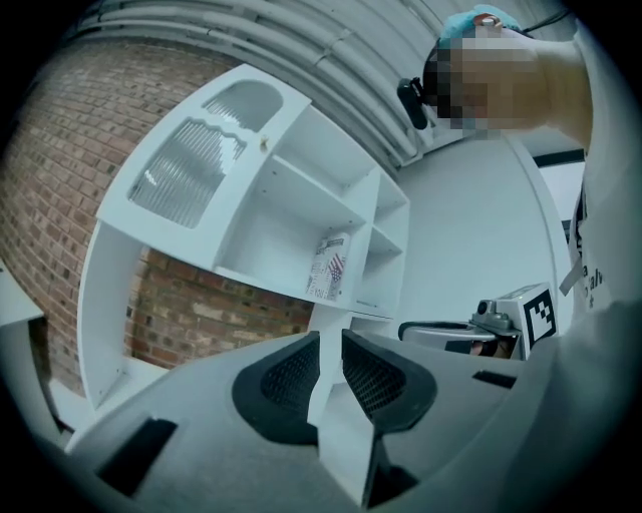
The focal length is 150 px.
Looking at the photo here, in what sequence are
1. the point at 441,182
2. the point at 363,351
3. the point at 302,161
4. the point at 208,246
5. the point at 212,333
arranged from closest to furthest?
the point at 363,351 → the point at 208,246 → the point at 212,333 → the point at 302,161 → the point at 441,182

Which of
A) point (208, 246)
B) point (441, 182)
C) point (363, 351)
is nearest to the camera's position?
point (363, 351)

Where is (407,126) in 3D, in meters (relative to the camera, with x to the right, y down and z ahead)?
(0.754, -1.166, 1.018)

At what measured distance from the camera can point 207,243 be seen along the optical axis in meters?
0.246

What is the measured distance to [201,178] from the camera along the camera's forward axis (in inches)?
9.57

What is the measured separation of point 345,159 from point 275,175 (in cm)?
38.4

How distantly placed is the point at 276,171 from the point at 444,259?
3.206 ft

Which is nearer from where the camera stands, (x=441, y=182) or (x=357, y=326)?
(x=357, y=326)

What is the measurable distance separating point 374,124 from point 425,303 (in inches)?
50.59

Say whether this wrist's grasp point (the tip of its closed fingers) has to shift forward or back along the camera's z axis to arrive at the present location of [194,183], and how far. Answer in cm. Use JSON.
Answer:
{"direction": "forward", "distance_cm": 12.6}

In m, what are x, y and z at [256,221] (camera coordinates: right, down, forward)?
(-0.254, -0.129, 0.539)

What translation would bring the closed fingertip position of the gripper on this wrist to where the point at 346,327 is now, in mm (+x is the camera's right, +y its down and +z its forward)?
(65, 176, 350)

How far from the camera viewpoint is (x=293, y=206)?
572 millimetres

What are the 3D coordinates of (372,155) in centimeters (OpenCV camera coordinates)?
(41.3, -85.0, 112.0)

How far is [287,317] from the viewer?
25.54 inches

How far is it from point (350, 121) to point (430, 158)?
2.537 ft

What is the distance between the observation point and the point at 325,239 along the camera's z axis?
65.1 centimetres

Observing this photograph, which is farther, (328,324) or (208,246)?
(328,324)

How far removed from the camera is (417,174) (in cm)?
113.3

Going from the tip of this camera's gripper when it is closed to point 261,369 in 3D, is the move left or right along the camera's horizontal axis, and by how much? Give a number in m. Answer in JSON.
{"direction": "left", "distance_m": 0.036}

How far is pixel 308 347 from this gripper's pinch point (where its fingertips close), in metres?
0.027

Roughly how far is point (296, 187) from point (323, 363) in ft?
1.959

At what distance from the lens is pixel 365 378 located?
0.230 ft

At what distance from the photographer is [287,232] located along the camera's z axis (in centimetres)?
60.8

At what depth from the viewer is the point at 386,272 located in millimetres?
714

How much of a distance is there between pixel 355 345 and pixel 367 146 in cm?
144.7

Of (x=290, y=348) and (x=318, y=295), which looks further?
(x=318, y=295)
